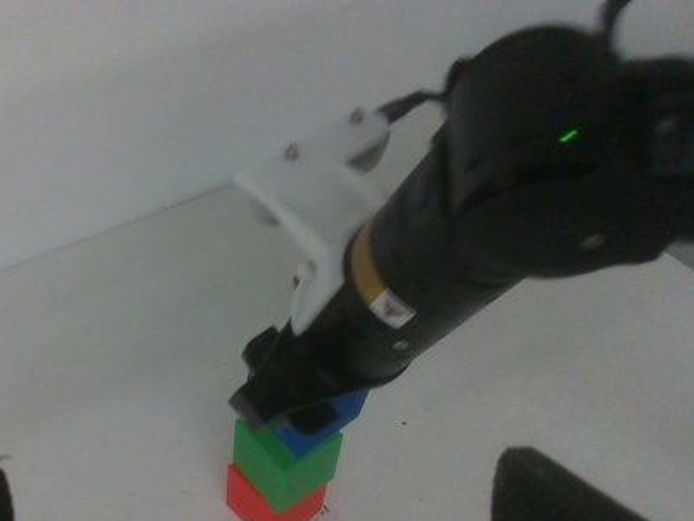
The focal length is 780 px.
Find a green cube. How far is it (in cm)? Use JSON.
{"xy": [284, 476], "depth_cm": 48.2}
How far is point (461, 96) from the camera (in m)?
0.245
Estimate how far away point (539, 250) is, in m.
0.229
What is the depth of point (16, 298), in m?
0.718
